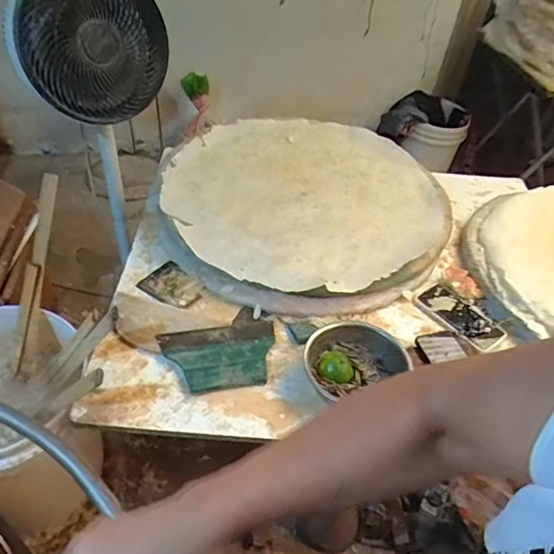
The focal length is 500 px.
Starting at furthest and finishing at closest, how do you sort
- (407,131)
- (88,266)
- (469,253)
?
1. (407,131)
2. (88,266)
3. (469,253)

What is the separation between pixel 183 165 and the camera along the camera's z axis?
1.140 metres

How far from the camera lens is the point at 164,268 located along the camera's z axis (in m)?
0.974

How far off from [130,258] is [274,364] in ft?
1.250

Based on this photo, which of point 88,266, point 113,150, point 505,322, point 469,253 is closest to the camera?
point 505,322

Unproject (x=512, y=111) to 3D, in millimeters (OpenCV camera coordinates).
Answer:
(1023, -720, 2161)

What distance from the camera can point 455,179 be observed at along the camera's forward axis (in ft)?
4.184

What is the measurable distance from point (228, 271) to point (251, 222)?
13.5 centimetres

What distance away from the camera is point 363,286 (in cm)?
89.8

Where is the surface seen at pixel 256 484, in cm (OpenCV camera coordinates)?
(-1.5, 14.9, 35.7)

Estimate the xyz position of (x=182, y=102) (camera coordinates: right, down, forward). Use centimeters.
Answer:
(-43.0, -79.5, 227.0)

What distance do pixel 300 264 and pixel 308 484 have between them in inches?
23.75

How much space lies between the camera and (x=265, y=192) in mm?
1075

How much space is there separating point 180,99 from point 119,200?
1.132 meters

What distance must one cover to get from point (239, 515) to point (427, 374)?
16.8 centimetres

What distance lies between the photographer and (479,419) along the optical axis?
1.056 ft

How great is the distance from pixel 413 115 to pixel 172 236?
5.195ft

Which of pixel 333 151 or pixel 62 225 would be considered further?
pixel 62 225

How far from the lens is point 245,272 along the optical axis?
2.959 feet

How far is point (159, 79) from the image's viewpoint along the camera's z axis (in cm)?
103.9

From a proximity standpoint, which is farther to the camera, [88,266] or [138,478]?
[88,266]

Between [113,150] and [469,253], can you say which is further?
[113,150]

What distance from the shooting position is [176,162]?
114.2 centimetres
